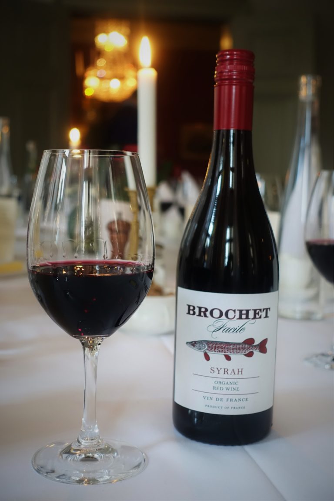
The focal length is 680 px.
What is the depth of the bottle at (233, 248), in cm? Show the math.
Edge pixels: (233, 49), (223, 444)
Physical size ≈ 31.3 cm
Apparent size = √((233 - 223)² + (444 - 49)²) = 395 px
Distance = focal length · physical size / apparent size = 680 · 31.3 / 395 = 53.9 cm
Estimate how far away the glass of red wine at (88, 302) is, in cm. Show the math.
Edge pixels: (90, 150), (90, 485)
Physical size ≈ 23.1 cm
Apparent size = 485 - 150 = 335 px
Distance = focal length · physical size / apparent size = 680 · 23.1 / 335 = 46.9 cm
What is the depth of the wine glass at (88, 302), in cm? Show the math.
Edge pixels: (90, 149), (90, 483)
Physical size ≈ 23.1 cm
Apparent size = 483 - 149 = 334 px
Distance = focal length · physical size / apparent size = 680 · 23.1 / 334 = 47.0 cm
